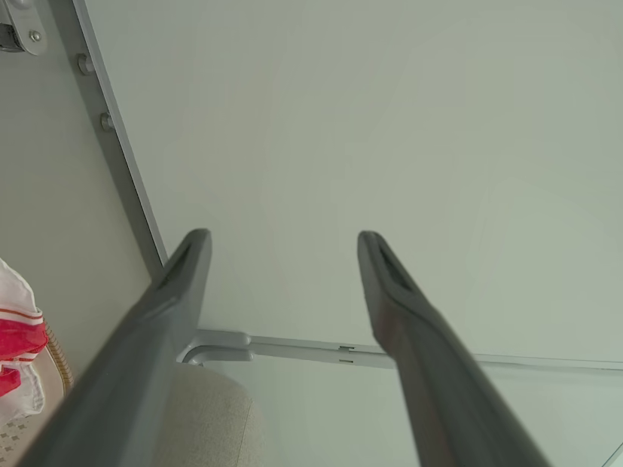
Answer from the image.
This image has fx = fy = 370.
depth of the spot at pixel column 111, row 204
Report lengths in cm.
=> 73.3 centimeters.
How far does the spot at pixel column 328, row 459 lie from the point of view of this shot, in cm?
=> 129.8 centimeters.
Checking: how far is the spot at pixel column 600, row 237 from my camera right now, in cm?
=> 66.2 centimeters.
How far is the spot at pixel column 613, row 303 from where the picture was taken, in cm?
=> 74.4 centimeters.
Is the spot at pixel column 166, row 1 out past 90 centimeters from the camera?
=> No.
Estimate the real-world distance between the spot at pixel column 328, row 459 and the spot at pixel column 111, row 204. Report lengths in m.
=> 1.126 meters.
